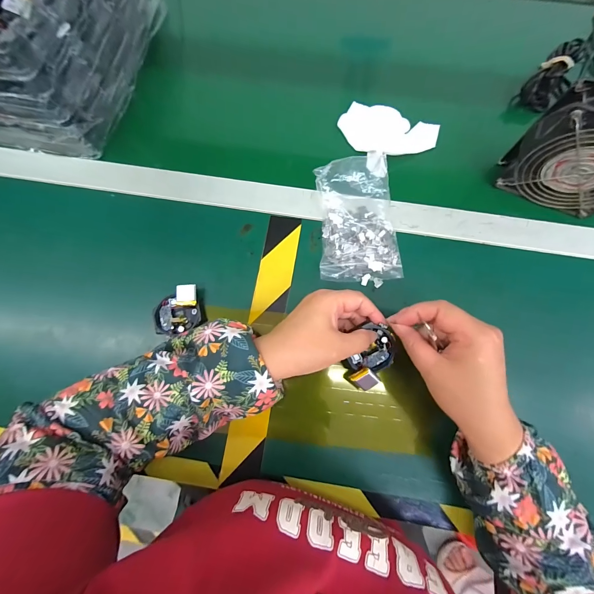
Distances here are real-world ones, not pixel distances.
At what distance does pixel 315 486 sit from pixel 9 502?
233 mm

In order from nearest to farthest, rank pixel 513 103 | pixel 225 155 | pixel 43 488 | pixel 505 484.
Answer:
pixel 43 488 < pixel 505 484 < pixel 513 103 < pixel 225 155

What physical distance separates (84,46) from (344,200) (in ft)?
1.211

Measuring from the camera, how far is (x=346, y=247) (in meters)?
0.340

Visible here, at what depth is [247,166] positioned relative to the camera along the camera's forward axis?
81.7cm

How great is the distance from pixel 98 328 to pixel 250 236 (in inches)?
36.63

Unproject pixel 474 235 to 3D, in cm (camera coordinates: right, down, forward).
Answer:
(21.5, -7.5, 35.1)

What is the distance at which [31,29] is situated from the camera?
305 millimetres

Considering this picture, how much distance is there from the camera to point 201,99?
653 millimetres

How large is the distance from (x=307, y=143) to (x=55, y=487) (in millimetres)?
874

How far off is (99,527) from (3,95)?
45.5cm

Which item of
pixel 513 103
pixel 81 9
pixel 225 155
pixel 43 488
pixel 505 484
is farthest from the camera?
pixel 225 155

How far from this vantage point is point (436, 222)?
0.354 m

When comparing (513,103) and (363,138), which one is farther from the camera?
(513,103)

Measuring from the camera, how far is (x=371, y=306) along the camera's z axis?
0.909 feet

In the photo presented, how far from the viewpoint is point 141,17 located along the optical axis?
1.383 feet

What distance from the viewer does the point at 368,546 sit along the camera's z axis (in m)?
0.211

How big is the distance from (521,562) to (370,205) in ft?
1.160

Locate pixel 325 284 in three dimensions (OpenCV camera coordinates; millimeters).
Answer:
(33, -15, 334)

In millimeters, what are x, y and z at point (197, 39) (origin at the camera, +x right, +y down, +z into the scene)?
(-214, -556, 625)

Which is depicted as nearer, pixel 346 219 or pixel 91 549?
pixel 91 549

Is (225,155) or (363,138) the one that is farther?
(225,155)

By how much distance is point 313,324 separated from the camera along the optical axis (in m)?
0.248
